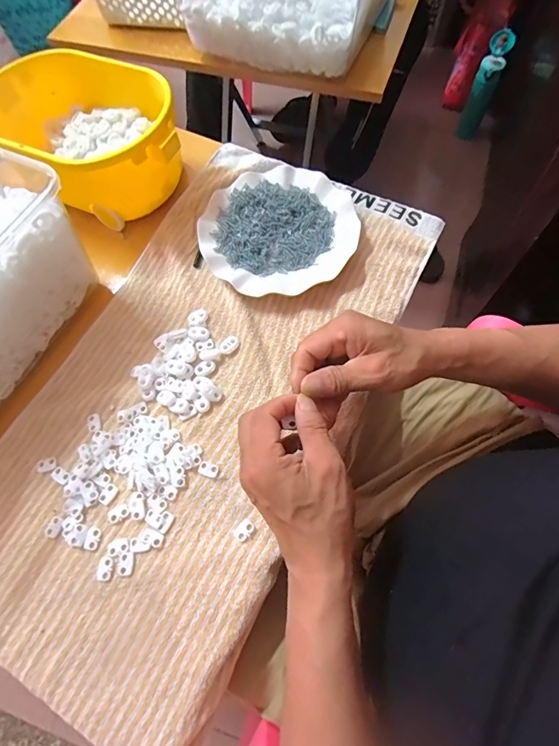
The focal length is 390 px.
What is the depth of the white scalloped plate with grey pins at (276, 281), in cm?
46.0
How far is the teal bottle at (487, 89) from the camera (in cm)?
114.8
